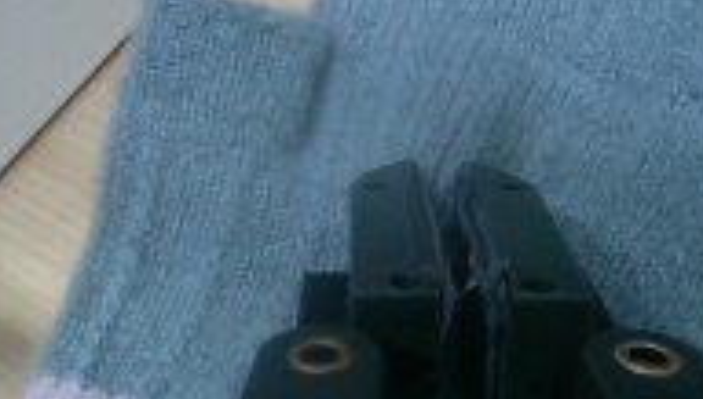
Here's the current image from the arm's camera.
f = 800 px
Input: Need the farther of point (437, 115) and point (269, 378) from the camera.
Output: point (437, 115)
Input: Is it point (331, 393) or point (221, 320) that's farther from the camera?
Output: point (221, 320)
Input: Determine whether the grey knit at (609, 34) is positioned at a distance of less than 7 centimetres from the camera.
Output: no
